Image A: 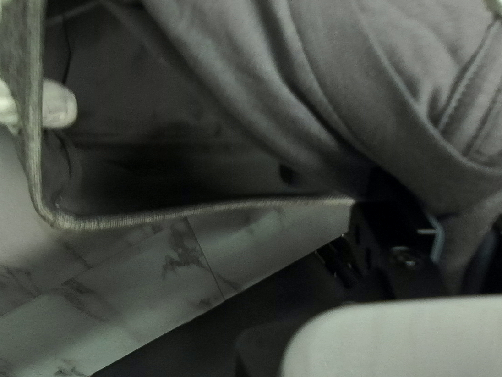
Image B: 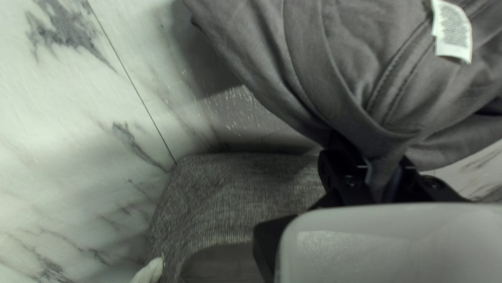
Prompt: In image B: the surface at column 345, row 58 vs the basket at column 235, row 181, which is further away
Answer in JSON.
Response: {"answer": "basket at column 235, row 181"}

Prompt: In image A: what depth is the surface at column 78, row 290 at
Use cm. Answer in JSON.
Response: {"answer_cm": 46.7}

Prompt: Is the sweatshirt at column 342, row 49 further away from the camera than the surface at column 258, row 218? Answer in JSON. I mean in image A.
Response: {"answer": false}

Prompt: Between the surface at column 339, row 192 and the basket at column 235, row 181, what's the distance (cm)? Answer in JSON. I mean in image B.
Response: {"answer_cm": 11.9}

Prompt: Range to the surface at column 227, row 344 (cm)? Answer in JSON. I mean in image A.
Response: {"answer_cm": 56.9}

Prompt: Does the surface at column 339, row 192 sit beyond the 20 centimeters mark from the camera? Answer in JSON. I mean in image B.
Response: {"answer": false}

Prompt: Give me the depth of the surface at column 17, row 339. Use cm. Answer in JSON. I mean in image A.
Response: {"answer_cm": 46.5}

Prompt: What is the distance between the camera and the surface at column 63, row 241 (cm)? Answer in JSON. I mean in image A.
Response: {"answer_cm": 42.5}

